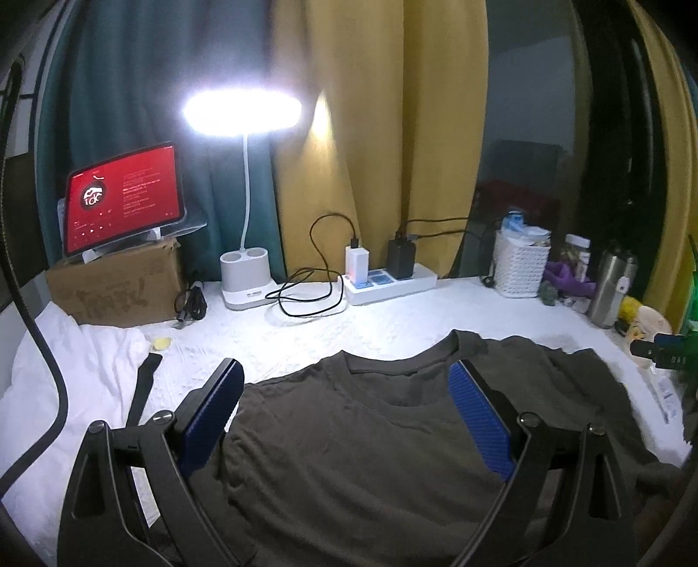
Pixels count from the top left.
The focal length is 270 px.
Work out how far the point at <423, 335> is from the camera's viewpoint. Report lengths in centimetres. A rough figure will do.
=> 39 centimetres.
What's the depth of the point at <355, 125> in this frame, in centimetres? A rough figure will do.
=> 37 centimetres.
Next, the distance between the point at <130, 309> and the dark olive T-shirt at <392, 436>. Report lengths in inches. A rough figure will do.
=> 17 inches.
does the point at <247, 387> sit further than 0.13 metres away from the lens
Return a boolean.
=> True
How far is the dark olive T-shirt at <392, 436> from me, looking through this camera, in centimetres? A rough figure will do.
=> 23 centimetres.
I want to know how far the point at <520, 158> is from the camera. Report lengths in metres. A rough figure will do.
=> 0.56 metres.
